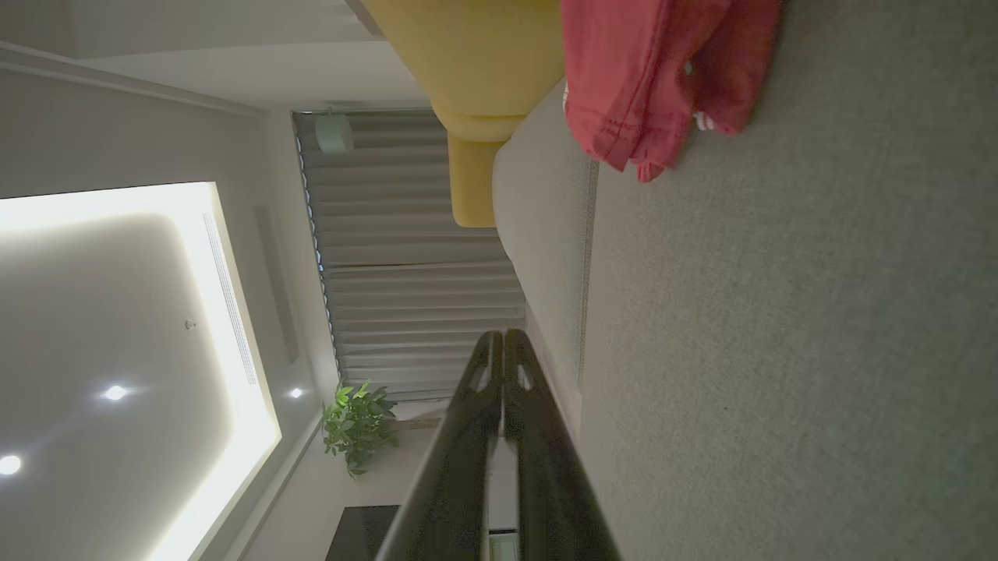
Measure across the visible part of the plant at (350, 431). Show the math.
Physical size ~ 71.0 cm
Edges: (326, 452), (390, 400)
Apparent size = sqrt((390 - 326)**2 + (452 - 400)**2) = 82 px
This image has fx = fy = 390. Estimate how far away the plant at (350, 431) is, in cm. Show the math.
Depth = focal length * physical size / apparent size = 390 * 71.0 / 82 = 337.7 cm
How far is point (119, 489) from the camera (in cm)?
170.2
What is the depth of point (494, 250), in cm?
377.7
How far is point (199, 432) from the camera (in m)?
2.324
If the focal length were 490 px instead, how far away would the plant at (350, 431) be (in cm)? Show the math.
Depth = focal length * physical size / apparent size = 490 * 71.0 / 82 = 424.3 cm
